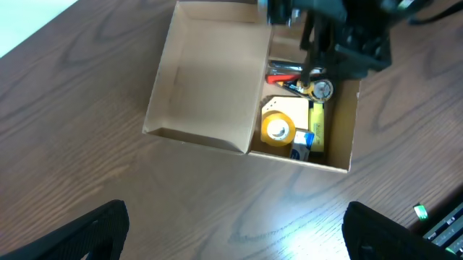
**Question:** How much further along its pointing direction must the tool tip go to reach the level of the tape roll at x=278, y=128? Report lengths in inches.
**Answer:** 11.2 inches.

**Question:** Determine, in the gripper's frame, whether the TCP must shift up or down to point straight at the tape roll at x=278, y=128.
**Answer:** Down.

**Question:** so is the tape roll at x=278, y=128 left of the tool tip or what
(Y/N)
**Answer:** N.

